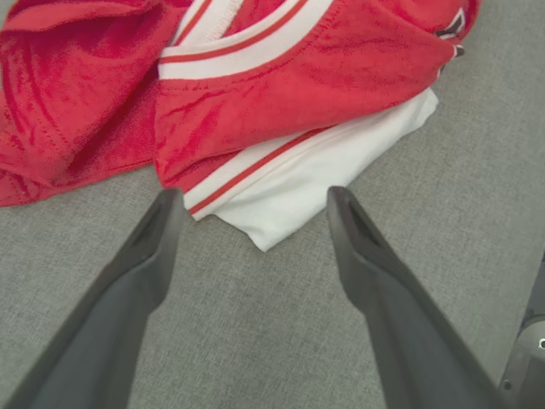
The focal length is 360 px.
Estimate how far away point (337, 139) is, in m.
0.188
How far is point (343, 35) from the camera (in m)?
0.169
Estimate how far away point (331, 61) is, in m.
0.173
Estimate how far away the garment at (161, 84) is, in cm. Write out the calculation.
Physical size ≈ 20.2 cm
Edge pixels: (3, 84), (430, 84)
Size in the image = 430 - 3 = 427 px
Depth = focal length × physical size / size in the image = 360 × 20.2 / 427 = 17.0 cm
